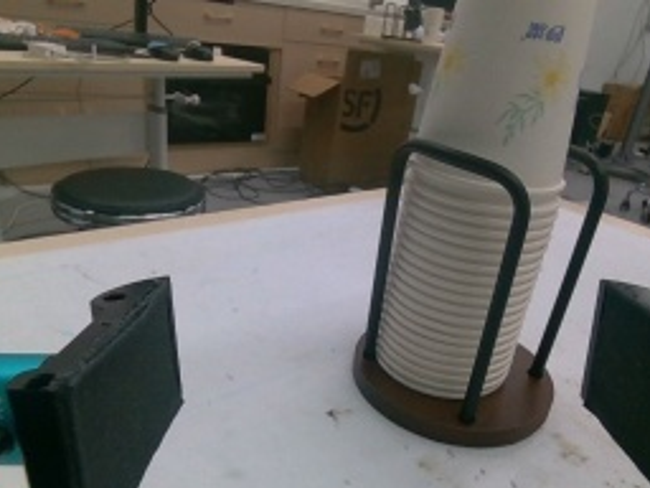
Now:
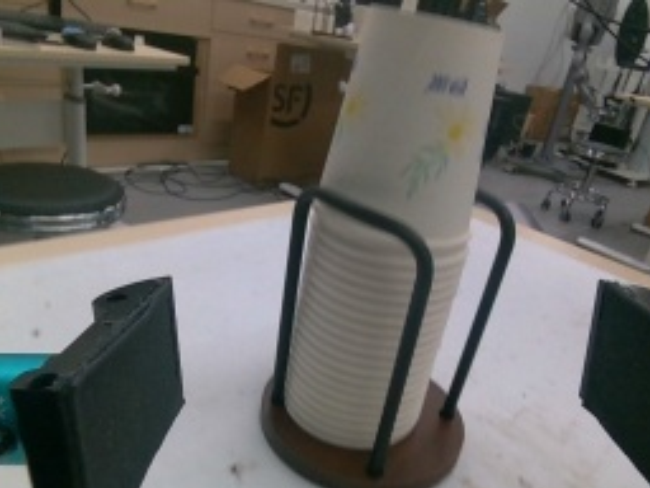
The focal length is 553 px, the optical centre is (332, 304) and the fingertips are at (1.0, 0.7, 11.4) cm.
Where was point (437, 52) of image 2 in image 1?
[536, 7]
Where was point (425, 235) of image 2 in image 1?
[522, 178]
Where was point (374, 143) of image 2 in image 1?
[471, 93]
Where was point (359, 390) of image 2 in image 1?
[453, 338]
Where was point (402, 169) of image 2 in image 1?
[498, 116]
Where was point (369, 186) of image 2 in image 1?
[466, 136]
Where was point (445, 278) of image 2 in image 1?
[540, 226]
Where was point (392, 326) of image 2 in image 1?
[486, 274]
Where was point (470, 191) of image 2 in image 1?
[565, 140]
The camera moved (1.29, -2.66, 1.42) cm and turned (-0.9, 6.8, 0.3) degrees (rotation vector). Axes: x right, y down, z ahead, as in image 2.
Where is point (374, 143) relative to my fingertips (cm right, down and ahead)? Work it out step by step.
Match in image 1: (471, 93)
Lens distortion: small
With the camera's turn undone = (471, 93) rotated by (0.9, -6.8, -0.3) degrees = (402, 87)
Shift in y = 87 - 143 = -56 px
Pixels from centre = 87 - 304 = -217 px
Depth = (focal length × move down - pixels from centre × move ahead) / shift = (553 × (-2.66) - (-217) × 1.42) / (-56) = (-1470.98 - (-308.14)) / (-56) = -1162.84 / (-56) = 20.8 cm
Right of the camera = (x - centre x) × depth / focal length = (374 - 332) × 20.8 / 553 = 1.6 cm
Down from the camera = (y - centre y) × depth / focal length = (143 - 304) × 20.8 / 553 = -6.1 cm
Offset = (right, down, depth) - fingertips = (1.6, -6.1, 20.8) - (1.0, 0.7, 11.4) = (0.6, -6.8, 9.4) cm
Between the fingers? no
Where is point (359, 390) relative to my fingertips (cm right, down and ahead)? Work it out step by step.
Match in image 1: (453, 338)
Lens distortion: small
With the camera's turn undone = (453, 338) rotated by (0.9, -6.8, -0.3) degrees = (386, 328)
Shift in y = 328 - 390 = -62 px
Pixels from centre = 328 - 304 = 24 px
Depth = (focal length × move down - pixels from centre × move ahead) / shift = (553 × (-2.66) - 24 × 1.42) / (-62) = (-1470.98 - 34.08) / (-62) = -1505.06 / (-62) = 24.3 cm
Right of the camera = (x - centre x) × depth / focal length = (359 - 332) × 24.3 / 553 = 1.2 cm
Down from the camera = (y - centre y) × depth / focal length = (390 - 304) × 24.3 / 553 = 3.8 cm
Offset = (right, down, depth) - fingertips = (1.2, 3.8, 24.3) - (1.0, 0.7, 11.4) = (0.2, 3.1, 12.9) cm
Between the fingers? no
